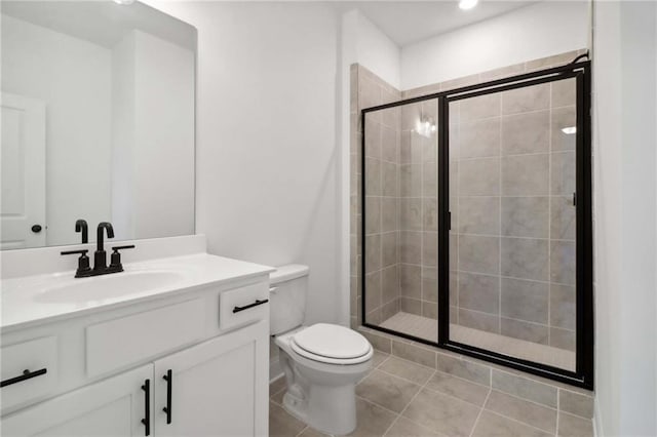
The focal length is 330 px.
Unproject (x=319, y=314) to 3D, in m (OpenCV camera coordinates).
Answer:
(-0.06, 0.67, 2.29)

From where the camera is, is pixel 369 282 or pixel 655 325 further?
pixel 369 282

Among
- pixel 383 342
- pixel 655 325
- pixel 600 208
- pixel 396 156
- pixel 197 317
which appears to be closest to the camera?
pixel 655 325

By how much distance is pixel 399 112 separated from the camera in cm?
277

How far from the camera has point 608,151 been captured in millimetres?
1036

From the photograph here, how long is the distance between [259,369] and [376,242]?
1562 millimetres

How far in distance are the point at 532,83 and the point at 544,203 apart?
889 millimetres

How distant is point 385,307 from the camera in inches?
108

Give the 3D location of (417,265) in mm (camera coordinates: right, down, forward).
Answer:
(774, 407, 2834)

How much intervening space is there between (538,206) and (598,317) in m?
1.09

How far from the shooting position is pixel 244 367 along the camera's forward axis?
119 cm

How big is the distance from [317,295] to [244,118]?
1252 millimetres

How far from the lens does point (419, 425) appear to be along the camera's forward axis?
1.60 meters

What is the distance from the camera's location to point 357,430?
1561 mm

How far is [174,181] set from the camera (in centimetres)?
150

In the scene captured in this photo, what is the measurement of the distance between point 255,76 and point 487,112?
1.75 metres

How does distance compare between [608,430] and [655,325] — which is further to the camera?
[608,430]

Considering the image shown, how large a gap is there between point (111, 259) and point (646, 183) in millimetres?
1635

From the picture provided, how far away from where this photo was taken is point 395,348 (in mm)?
2293

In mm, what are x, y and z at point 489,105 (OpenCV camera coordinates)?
(1218, -860, 2467)

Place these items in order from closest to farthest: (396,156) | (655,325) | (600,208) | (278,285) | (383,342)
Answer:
(655,325) < (600,208) < (278,285) < (383,342) < (396,156)

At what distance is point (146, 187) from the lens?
142 cm

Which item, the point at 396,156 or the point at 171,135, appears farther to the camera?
the point at 396,156
